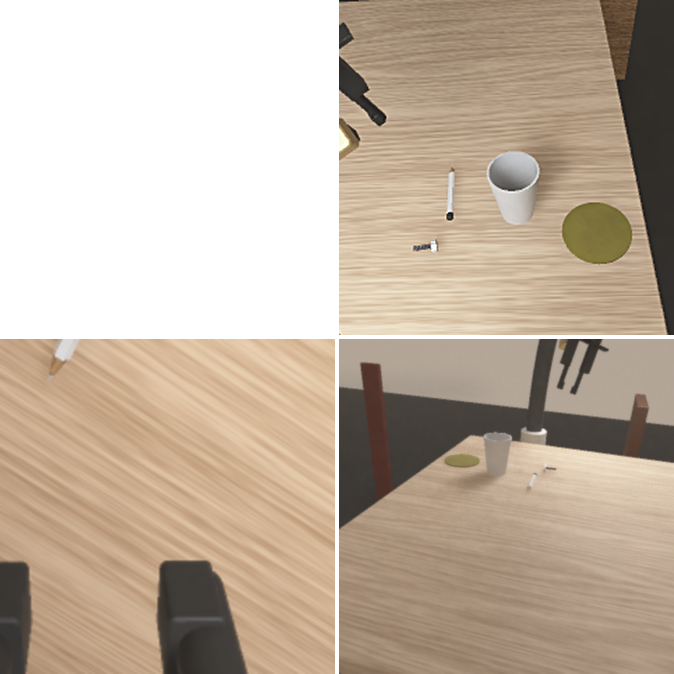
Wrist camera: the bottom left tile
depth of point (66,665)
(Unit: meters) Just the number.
0.54
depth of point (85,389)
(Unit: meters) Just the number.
0.37
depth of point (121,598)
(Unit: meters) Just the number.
0.47
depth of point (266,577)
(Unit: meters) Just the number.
0.42
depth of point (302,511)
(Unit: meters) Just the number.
0.39
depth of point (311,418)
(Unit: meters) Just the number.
0.35
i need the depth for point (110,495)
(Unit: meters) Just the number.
0.41
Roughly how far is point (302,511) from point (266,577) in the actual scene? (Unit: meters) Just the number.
0.06
